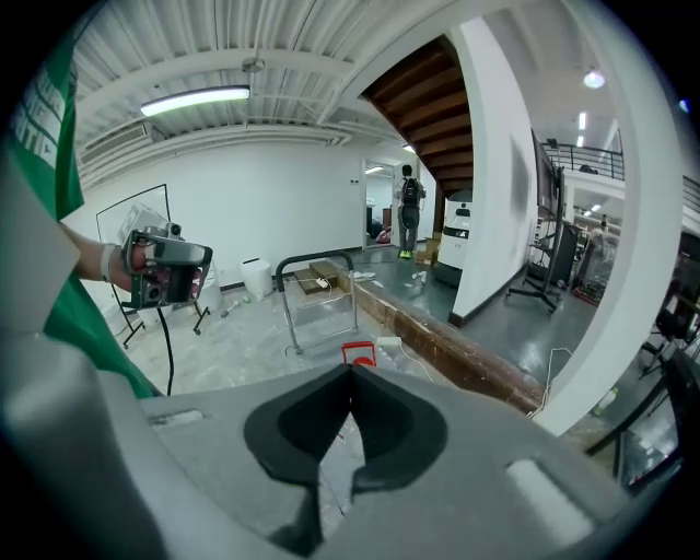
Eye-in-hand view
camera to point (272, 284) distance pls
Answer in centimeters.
273 centimeters

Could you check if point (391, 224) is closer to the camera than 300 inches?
yes

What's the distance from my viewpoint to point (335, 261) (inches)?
118 inches

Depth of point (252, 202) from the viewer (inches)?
93 inches

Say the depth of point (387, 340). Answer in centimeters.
143 centimeters

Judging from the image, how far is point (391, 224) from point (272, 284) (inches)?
128 inches

